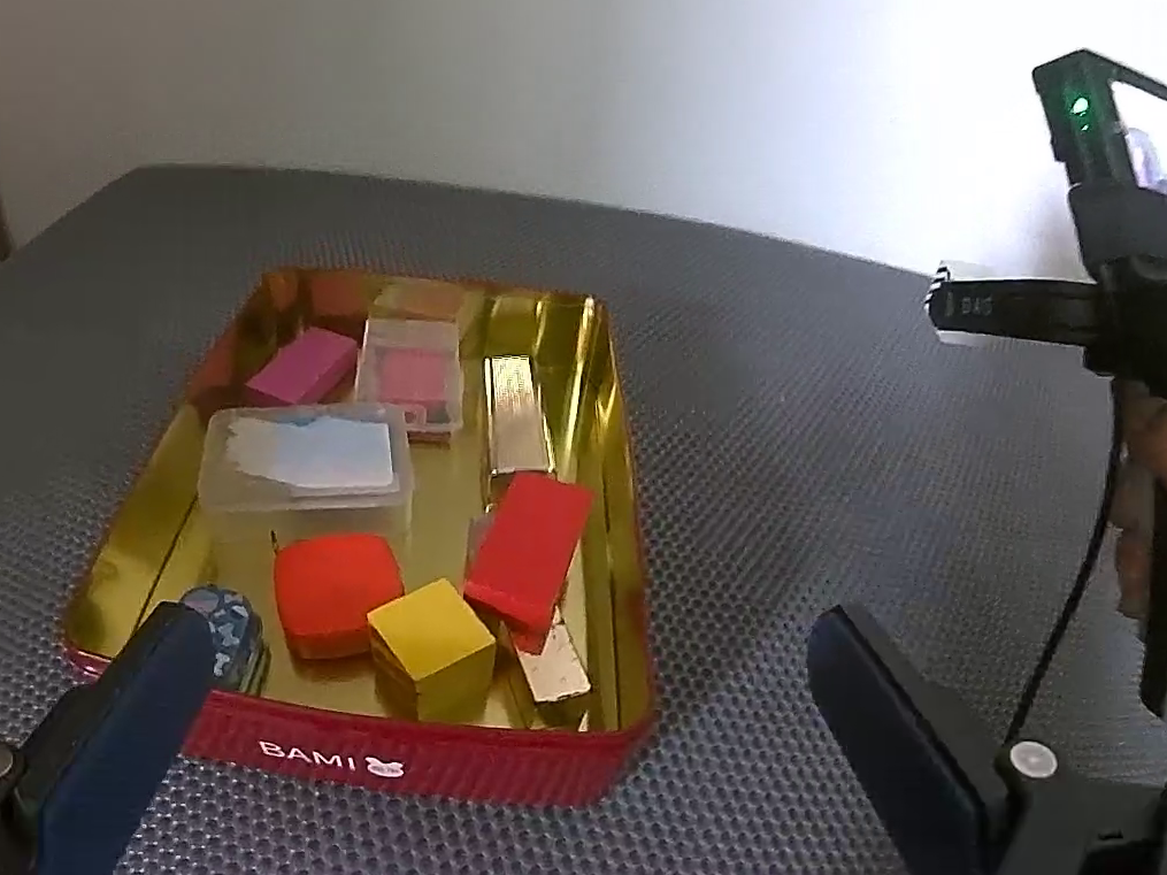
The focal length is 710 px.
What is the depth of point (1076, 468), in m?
0.376
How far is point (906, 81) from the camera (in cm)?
47.0
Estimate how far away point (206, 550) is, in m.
0.276
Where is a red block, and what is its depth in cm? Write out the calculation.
Pixel: (519, 570)
Edge pixels: (484, 537), (568, 568)
Size in pixels = √((568 − 484)² + (568 − 537)²) = 90 px
Physical size ≈ 3.2 cm
Depth = focal length × physical size / size in pixels = 710 × 3.2 / 90 = 25.2 cm
